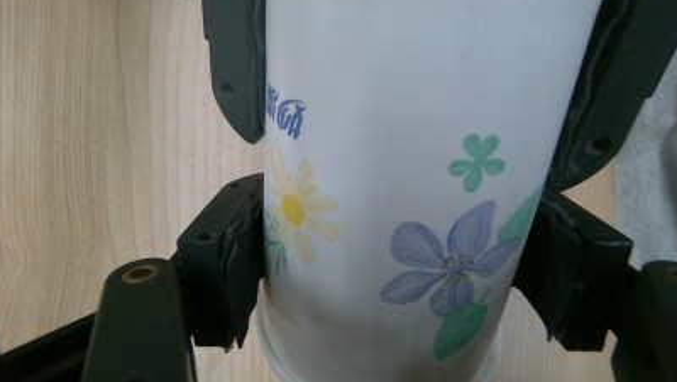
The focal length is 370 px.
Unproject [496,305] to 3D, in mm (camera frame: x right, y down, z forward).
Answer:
(28, 20, 64)

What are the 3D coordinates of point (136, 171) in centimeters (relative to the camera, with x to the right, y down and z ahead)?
(-9.8, -0.9, 17.8)

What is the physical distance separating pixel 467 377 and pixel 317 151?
0.176 ft

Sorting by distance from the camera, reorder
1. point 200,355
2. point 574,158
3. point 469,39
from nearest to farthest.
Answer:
point 469,39
point 574,158
point 200,355

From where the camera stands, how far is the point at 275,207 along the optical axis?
6.3 centimetres

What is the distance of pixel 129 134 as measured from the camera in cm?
17.9

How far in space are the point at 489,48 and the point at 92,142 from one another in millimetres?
192

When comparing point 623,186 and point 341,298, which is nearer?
point 341,298

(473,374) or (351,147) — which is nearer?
(351,147)

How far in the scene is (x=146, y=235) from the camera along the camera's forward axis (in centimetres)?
17.7

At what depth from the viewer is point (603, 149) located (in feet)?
0.222

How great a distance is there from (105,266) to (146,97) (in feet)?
0.276

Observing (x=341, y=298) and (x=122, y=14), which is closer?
(x=341, y=298)

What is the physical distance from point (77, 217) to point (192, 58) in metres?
0.095

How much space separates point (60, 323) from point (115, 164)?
0.262 ft

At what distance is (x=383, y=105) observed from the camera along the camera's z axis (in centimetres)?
4.7

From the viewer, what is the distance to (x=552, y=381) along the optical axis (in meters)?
0.180

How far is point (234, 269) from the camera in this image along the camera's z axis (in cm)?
6.4

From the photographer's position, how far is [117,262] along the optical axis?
176mm

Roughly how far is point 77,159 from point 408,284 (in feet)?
0.610

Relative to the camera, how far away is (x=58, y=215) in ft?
0.578

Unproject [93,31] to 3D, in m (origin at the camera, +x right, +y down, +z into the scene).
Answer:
(-0.120, -0.078, 0.180)

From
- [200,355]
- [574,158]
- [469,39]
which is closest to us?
[469,39]
